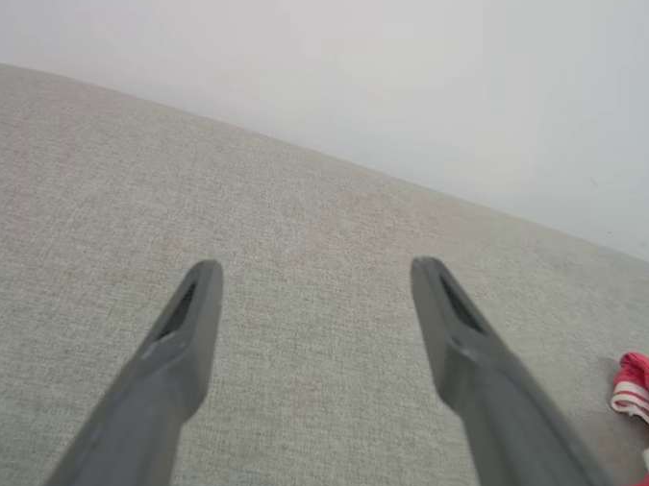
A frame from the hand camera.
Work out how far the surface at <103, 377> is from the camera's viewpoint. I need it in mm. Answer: 191
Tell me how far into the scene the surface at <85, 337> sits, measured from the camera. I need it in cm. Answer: 20.2
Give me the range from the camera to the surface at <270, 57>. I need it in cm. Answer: 54.1
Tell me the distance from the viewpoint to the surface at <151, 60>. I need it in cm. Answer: 53.3
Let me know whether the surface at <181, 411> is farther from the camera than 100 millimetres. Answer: no
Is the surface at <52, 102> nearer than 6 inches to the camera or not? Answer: no
